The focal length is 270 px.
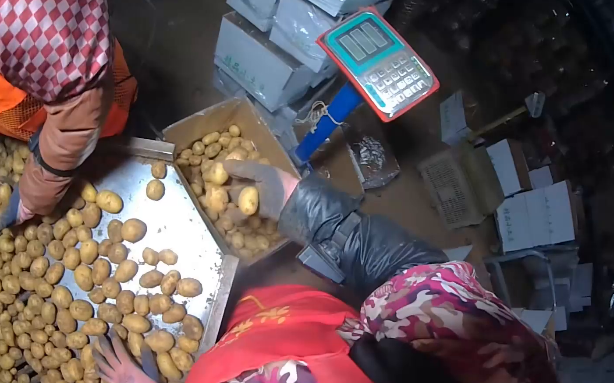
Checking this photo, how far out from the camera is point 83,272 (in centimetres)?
37.7

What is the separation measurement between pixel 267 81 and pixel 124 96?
2.231 ft

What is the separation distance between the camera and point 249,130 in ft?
2.660

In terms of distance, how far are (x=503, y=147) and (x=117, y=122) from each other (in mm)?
2117

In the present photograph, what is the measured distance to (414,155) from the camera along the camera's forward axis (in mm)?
1560

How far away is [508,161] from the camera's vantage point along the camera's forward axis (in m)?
1.547

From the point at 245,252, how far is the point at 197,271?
0.820 feet

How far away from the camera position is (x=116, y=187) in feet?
1.573

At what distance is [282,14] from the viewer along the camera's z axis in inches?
31.30

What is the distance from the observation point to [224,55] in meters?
1.043

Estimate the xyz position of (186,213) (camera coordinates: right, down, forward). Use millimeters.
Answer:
(-251, 44, 526)

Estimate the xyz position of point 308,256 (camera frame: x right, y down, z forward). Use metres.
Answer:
(0.003, 0.087, 0.355)

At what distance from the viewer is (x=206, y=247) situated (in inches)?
20.86

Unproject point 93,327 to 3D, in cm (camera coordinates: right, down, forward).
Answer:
(-41.2, 25.9, 34.9)

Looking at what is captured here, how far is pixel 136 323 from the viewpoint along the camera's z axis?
0.388 meters

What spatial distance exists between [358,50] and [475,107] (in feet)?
6.992
